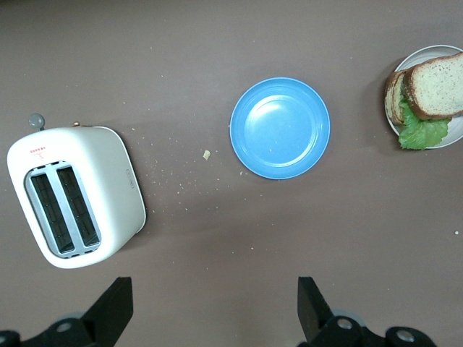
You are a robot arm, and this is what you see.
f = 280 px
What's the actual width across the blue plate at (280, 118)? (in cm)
19.8
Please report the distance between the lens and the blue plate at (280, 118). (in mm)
564
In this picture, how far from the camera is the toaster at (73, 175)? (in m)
0.449
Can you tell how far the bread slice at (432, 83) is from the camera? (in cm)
50.2
